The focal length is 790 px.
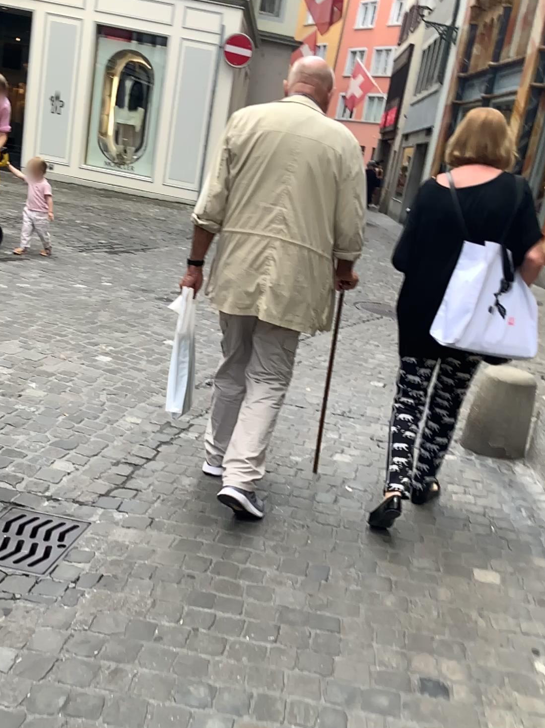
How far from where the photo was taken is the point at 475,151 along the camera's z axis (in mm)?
2826

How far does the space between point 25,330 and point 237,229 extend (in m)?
2.38

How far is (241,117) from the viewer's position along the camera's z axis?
2.83 m

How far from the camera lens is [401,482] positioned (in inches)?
116

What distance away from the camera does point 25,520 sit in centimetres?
273

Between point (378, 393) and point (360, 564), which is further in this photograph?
point (378, 393)

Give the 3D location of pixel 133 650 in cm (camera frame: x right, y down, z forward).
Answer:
(-38, 78, 212)

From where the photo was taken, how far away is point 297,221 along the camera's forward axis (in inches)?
109

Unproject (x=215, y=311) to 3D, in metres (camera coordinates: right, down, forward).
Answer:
(-0.21, -0.19, 2.94)

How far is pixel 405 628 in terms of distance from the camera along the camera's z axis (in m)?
2.39

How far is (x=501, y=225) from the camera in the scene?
2.80 metres

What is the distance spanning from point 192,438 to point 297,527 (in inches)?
34.9

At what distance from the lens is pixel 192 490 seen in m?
3.15

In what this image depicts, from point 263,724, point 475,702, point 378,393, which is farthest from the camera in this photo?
point 378,393

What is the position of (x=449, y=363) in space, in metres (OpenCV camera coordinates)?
(0.68, 0.00, 3.03)

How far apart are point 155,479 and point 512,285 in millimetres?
1577

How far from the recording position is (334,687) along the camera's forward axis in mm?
2071

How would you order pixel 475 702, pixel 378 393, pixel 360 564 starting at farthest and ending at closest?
pixel 378 393
pixel 360 564
pixel 475 702

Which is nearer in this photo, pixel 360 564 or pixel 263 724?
pixel 263 724

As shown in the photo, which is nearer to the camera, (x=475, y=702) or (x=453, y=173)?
(x=475, y=702)

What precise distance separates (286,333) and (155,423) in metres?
1.09

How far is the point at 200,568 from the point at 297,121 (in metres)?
1.55

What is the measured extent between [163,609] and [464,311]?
4.59ft
